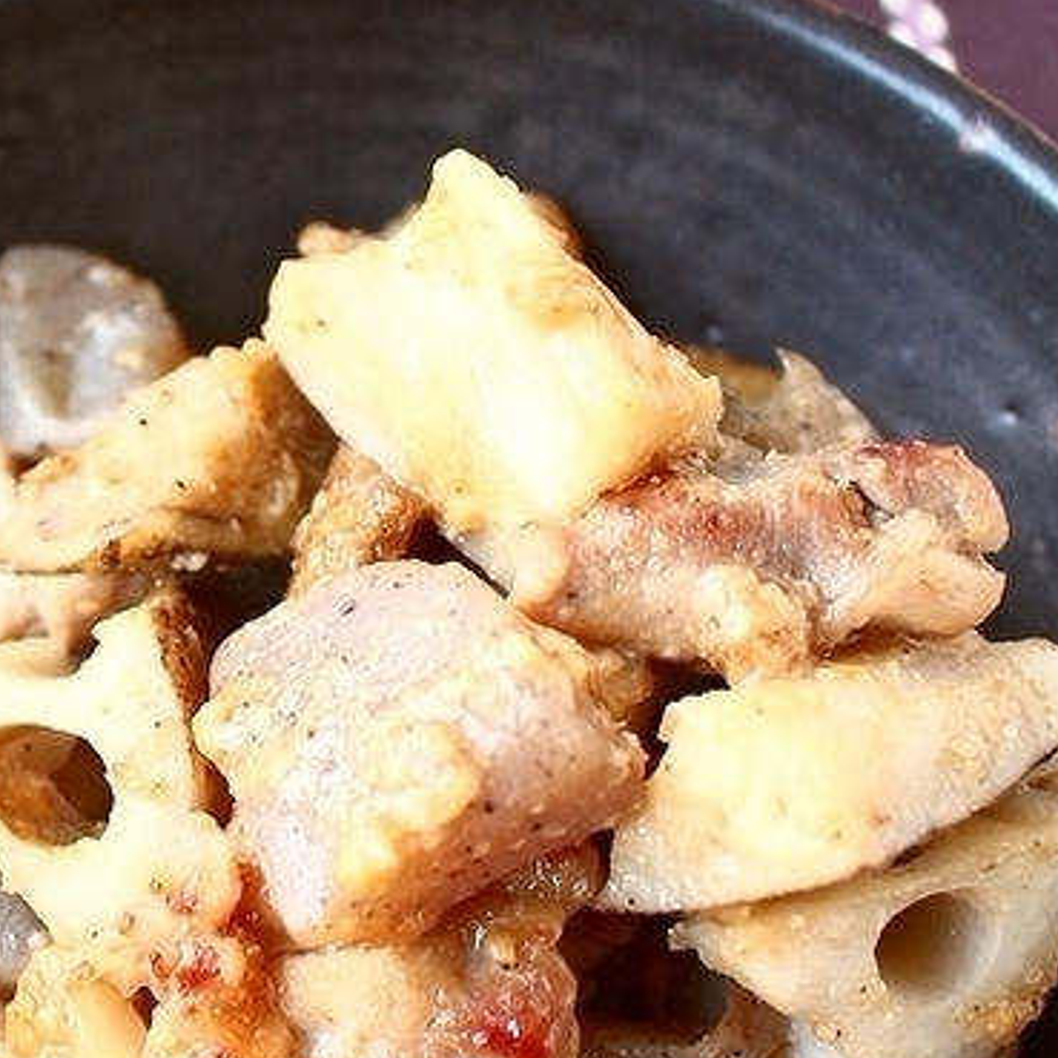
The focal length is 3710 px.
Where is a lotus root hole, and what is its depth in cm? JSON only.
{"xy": [41, 784], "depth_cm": 36.0}
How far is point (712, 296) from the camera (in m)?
0.407
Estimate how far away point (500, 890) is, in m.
0.333
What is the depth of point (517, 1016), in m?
0.327
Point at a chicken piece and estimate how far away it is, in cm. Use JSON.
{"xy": [764, 557], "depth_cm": 33.5}
